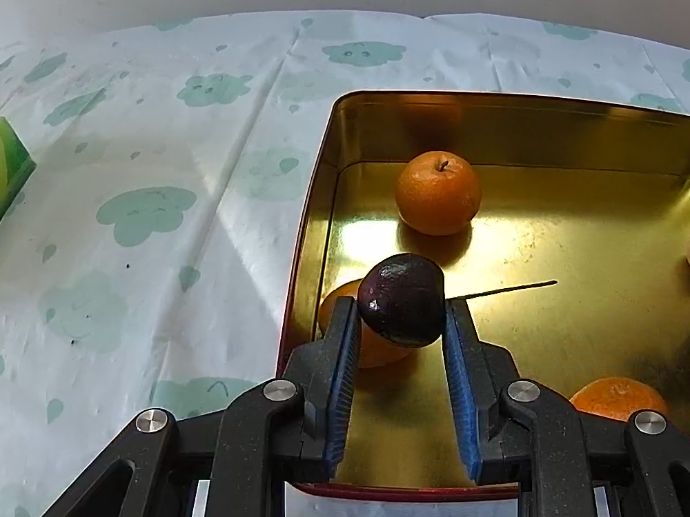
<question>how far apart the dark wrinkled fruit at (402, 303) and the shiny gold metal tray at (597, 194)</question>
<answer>Roughly 6.5 inches.</answer>
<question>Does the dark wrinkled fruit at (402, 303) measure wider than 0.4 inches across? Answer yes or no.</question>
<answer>yes</answer>
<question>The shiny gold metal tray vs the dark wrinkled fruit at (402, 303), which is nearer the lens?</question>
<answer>That's the dark wrinkled fruit.</answer>
